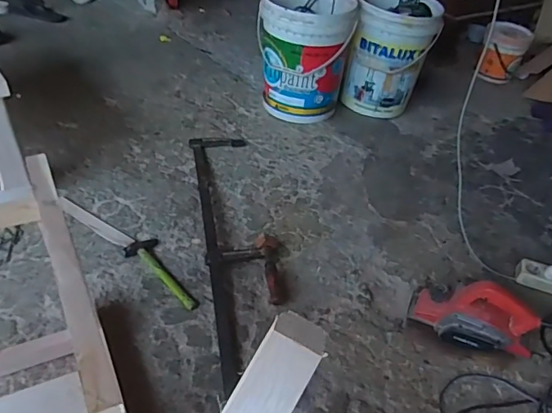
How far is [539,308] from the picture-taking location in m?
1.131

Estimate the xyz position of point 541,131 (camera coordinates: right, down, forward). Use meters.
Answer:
(0.993, -0.278, 1.740)

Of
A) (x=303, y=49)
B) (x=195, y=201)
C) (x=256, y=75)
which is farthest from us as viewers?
(x=256, y=75)

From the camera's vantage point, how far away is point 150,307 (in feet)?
3.409

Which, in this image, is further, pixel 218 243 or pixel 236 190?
pixel 236 190

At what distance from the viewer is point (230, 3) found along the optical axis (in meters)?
2.466

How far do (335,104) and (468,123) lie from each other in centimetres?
50.9

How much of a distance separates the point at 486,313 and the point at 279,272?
0.485 m

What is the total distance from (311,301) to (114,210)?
57.7 centimetres

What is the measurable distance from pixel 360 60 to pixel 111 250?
1.033 m

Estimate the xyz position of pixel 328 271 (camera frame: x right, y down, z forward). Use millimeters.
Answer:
(133, 165, 1167)

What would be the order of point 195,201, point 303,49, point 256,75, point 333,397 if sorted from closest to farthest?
point 333,397, point 195,201, point 303,49, point 256,75

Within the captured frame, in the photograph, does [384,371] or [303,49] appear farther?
[303,49]

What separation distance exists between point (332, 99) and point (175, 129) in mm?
548

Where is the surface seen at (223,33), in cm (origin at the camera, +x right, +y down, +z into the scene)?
(-23.0, -77.1, 219.8)

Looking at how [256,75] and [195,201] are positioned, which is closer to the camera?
[195,201]

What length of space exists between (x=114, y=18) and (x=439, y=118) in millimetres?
1498

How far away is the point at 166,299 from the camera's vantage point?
105.6cm

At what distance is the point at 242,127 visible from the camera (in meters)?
1.633

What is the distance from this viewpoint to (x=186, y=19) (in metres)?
2.252

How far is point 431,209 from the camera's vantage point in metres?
1.358

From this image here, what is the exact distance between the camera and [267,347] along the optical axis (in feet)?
1.262

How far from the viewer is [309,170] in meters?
1.468
